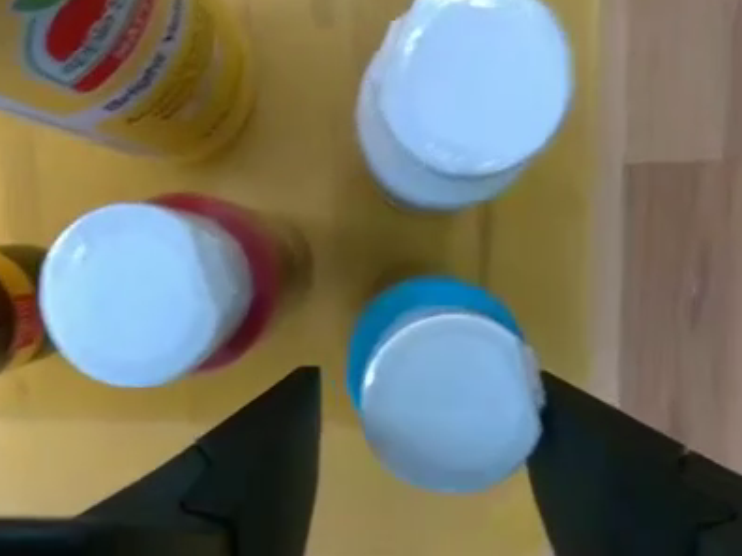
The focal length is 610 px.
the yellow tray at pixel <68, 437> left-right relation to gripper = left
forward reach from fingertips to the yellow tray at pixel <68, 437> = 7 centimeters
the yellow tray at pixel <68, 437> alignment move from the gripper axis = left: 11 centimeters and down: 5 centimeters
